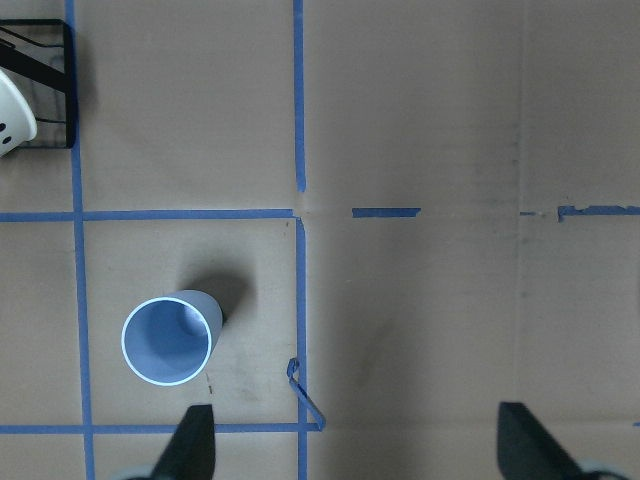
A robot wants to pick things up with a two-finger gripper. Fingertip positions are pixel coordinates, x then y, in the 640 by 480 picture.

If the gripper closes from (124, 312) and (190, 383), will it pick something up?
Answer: Yes

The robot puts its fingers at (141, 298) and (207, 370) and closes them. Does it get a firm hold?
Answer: Yes

